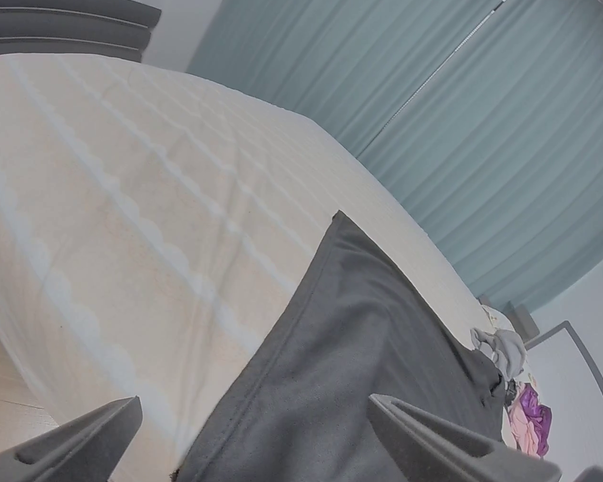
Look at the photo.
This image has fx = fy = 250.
- Does the point at (111, 178) or the point at (325, 58) sit farther from the camera?
- the point at (325, 58)
- Estimate depth: the point at (92, 257). No need to be exact. Spell it out.
- twelve centimetres
- What's the length of the vector from the point at (92, 257) to the point at (317, 404)? No need to be exact. Spell it out.
- eighteen centimetres
- Let me know the depth of the point at (197, 256). No need to be exact. Spell it out.
- eighteen centimetres
- Can you tell how far the point at (312, 324) is from the camera? No need to be exact. Spell it out.
- twenty-one centimetres
